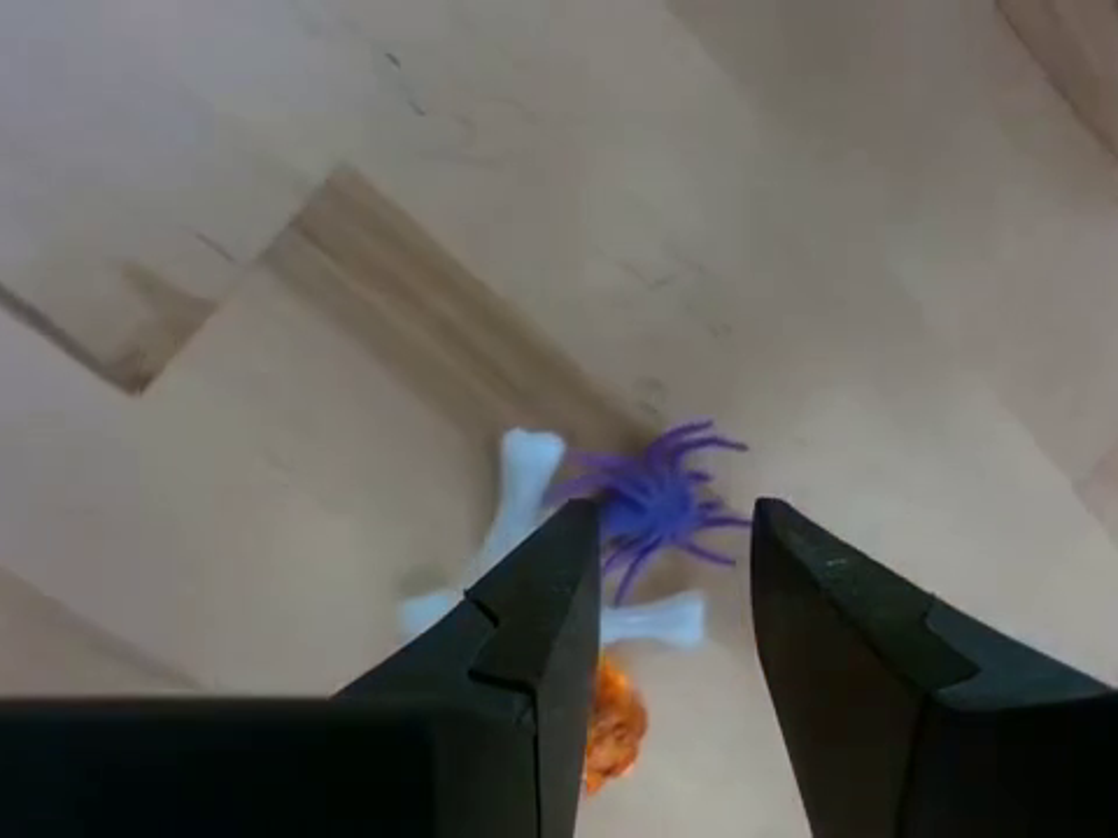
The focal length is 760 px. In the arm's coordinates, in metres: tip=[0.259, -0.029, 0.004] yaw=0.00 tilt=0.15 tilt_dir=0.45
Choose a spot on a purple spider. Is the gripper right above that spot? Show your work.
Purple spider: pixel (648, 487)
Where the gripper would land: (672, 506)
Offset right in the picture ≈ -0.004 m
Offset up in the picture ≈ 0.003 m
Picture right, in the arm's axes = (cos(yaw), sin(yaw)) = (cos(0.00), sin(0.00)) = (1.000, 0.000)
Picture up, in the arm's axes = (-sin(yaw), cos(yaw)) = (0.000, 1.000)
Move = offset right × picture right + offset up × picture up = -0.004 × (1.000, 0.000) + 0.003 × (0.000, 1.000) = (-0.004, 0.003) m
New position = tip + move = (0.259, -0.029) + (-0.004, 0.003) = (0.255, -0.026) m
Distance to move = √((-0.004)² + 0.003²) = 0.005 m
Lined up (within 0.02 m)? 0.005 < 0.02, so yes
